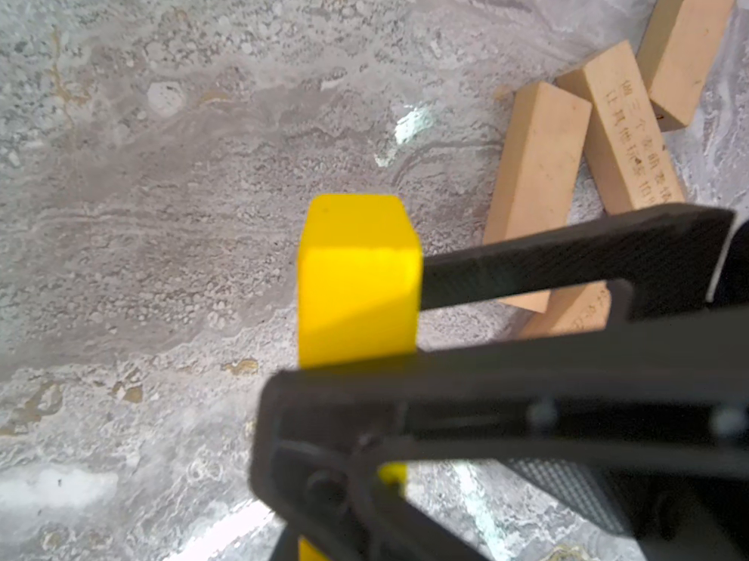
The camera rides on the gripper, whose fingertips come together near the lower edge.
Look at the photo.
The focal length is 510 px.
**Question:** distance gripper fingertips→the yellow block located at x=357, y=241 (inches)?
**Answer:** 2.5

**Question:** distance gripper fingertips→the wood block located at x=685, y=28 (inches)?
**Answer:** 8.5

